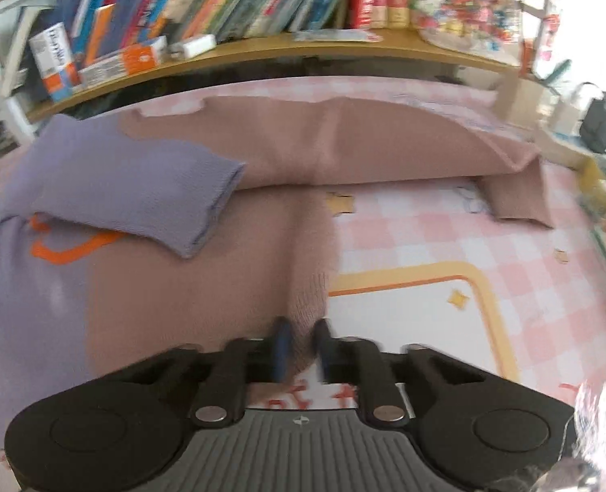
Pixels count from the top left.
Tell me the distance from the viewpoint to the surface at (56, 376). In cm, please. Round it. Somewhere near 14 cm.
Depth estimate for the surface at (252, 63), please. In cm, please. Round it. Somewhere near 56 cm.
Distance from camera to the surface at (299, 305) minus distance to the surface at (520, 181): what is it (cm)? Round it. Approximately -7 cm.
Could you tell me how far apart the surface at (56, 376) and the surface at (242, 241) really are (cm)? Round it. Around 17 cm.
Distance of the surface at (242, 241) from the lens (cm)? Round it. Depth: 20 cm.
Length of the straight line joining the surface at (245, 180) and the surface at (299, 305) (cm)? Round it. I'd say 11 cm.
